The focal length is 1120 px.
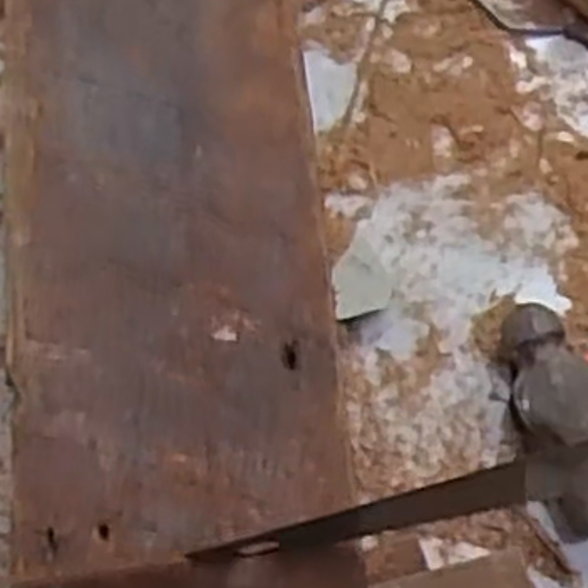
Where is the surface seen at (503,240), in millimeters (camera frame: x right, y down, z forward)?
(117, -30, 625)

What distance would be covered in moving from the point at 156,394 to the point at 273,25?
20.0 cm

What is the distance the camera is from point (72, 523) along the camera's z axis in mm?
490

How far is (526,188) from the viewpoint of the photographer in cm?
63.2

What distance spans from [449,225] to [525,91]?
0.10m

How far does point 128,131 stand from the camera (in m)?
0.57

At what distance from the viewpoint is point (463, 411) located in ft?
1.95

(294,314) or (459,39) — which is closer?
(294,314)

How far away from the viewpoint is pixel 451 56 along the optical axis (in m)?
0.66

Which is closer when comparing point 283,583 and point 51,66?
point 283,583

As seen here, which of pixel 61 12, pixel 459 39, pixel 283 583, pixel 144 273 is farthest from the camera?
pixel 459 39

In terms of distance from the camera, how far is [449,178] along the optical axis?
0.64m

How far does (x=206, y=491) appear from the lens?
486mm

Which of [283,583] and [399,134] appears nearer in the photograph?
[283,583]

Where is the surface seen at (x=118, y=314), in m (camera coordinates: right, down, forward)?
(-0.081, 0.009, 0.529)

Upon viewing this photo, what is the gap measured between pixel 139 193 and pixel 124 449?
0.421ft

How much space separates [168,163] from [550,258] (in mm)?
217

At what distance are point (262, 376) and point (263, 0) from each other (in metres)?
0.20

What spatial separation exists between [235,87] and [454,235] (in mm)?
151

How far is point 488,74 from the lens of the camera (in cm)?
65.8

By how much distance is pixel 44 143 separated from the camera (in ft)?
1.86

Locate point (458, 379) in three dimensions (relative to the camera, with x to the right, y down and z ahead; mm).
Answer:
(88, 46, 600)

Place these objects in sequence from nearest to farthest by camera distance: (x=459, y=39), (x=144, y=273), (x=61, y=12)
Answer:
(x=144, y=273) < (x=61, y=12) < (x=459, y=39)
